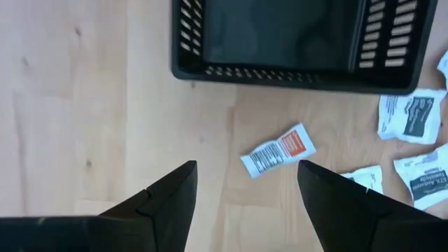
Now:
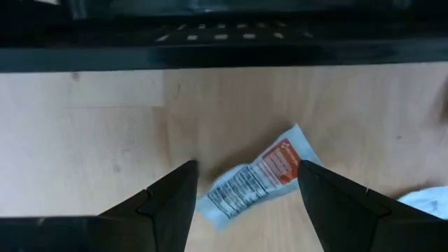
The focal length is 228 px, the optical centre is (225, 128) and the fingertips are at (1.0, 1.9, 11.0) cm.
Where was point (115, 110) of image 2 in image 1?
[209, 106]
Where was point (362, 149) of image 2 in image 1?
[334, 140]
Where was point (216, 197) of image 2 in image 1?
[255, 157]
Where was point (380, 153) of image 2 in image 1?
[344, 144]
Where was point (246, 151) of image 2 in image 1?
[273, 134]
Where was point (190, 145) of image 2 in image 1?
[244, 129]
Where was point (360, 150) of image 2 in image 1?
[333, 141]
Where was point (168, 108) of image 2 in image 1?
[236, 107]
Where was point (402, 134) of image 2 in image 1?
[355, 135]
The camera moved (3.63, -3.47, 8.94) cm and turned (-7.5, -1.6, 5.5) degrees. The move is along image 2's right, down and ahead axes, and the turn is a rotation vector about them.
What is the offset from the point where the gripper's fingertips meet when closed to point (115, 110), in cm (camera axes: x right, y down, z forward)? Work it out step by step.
In image 1: (209, 106)
Lens distortion: small
Without the rotation = (209, 106) rotated by (7.5, 1.6, -5.5) degrees = (212, 77)
Disparity in x = 212 - 115 = 97 px
Pixels from centre = 212 - 225 = -13 px
Depth = (focal length × move right - pixels from centre × move ahead) / disparity = (228 × 3.63 - (-13) × 8.94) / 97 = (827.64 - (-116.22)) / 97 = 943.86 / 97 = 9.7 cm
Right of the camera = (x - centre x) × depth / focal length = (115 - 225) × 9.7 / 228 = -4.7 cm
Down from the camera = (y - centre y) × depth / focal length = (110 - 128) × 9.7 / 228 = -0.8 cm
From the fingertips = (right, down, depth) - fingertips = (-4.7, -0.8, 9.7) - (1.0, 1.9, 11.0) = (-5.7, -2.7, -1.3) cm
If I closed now, would that point be between the fingertips? no
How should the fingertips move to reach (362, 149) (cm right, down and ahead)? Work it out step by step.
In image 1: (334, 140)
Lens distortion: small
Without the rotation = (334, 140) rotated by (7.5, 1.6, -5.5) degrees = (342, 99)
Disparity in y = 99 - 149 = -50 px
Pixels from centre = 99 - 128 = -29 px
Depth = (focal length × move down - pixels from centre × move ahead) / disparity = (228 × (-3.47) - (-29) × 8.94) / (-50) = (-791.16 - (-259.26)) / (-50) = -531.9 / (-50) = 10.6 cm
Right of the camera = (x - centre x) × depth / focal length = (362 - 225) × 10.6 / 228 = 6.4 cm
Down from the camera = (y - centre y) × depth / focal length = (149 - 128) × 10.6 / 228 = 1.0 cm
From the fingertips = (right, down, depth) - fingertips = (6.4, 1.0, 10.6) - (1.0, 1.9, 11.0) = (5.4, -0.9, -0.4) cm
If I closed now, would that point be between the fingertips? no
